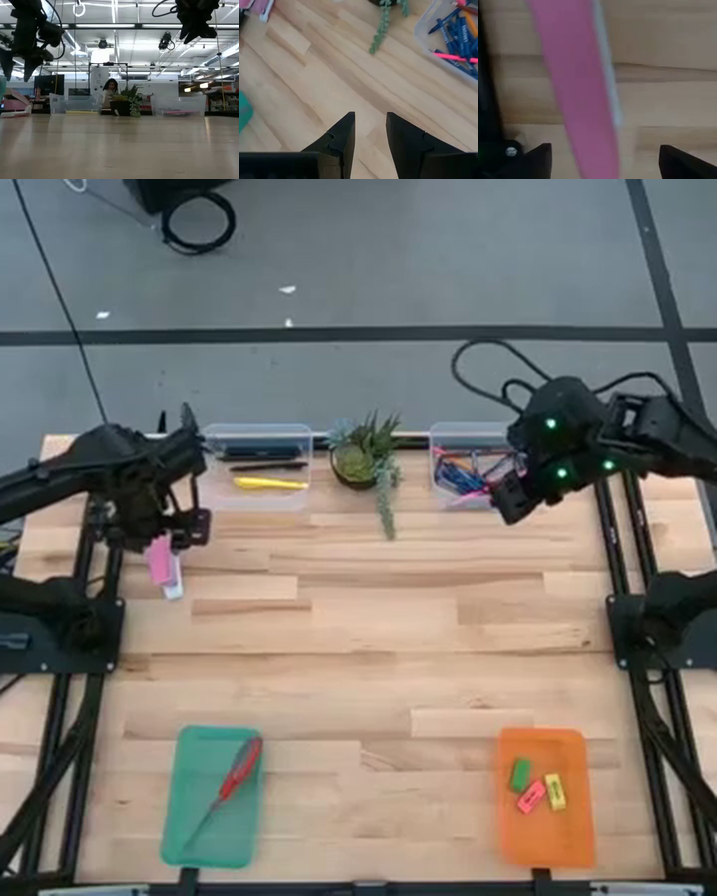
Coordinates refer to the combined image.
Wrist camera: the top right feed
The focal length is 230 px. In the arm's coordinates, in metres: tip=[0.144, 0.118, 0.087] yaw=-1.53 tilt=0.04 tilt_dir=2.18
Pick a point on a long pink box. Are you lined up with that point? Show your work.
Long pink box: pixel (581, 79)
Going straight down, the gripper lands at: (606, 128)
Error right in the picture ≈ -0.015 m
Error up in the picture ≈ 0.030 m
Picture right, in the arm's axes = (cos(yaw), sin(yaw)) = (cos(-1.53), sin(-1.53)) = (0.041, -0.999)
Picture up, in the arm's axes = (-sin(yaw), cos(yaw)) = (0.999, 0.041)
Move = error right × picture right + error up × picture up = -0.015 × (0.041, -0.999) + 0.030 × (0.999, 0.041) = (0.029, 0.016) m
New position = tip + move = (0.144, 0.118) + (0.029, 0.016) = (0.173, 0.134) m
Length of the move = √(0.029² + 0.016²) = 0.033 m
Lined up (within 0.02 m)? 0.033 ≥ 0.02, so no
